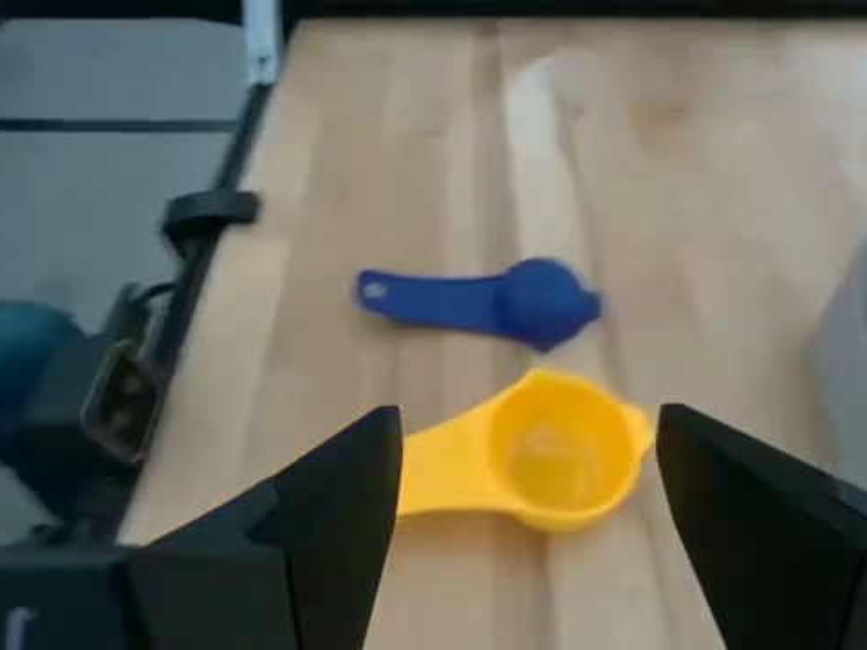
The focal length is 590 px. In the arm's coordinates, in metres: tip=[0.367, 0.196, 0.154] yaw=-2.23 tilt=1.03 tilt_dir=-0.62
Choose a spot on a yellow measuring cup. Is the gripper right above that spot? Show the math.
Yellow measuring cup: at (533, 459)
Spot straight below the gripper: (520, 618)
Error right in the image ≈ 0.009 m
Error up in the image ≈ 0.067 m
Image right, in the arm's axes = (cos(yaw), sin(yaw)) = (cos(-2.23), sin(-2.23)) = (-0.612, -0.790)
Image up, in the arm's axes = (-sin(yaw), cos(yaw)) = (0.790, -0.612)
Move = error right * image right + error up * image up = 0.009 * (-0.612, -0.790) + 0.067 * (0.790, -0.612) = (0.047, -0.048) m
Target = tip + move = (0.367, 0.196) + (0.047, -0.048) = (0.414, 0.148) m
Distance to move = sqrt(0.047^2 + (-0.048)^2) = 0.067 m
Lined up (within 0.02 m)? 0.067 >= 0.02, so no
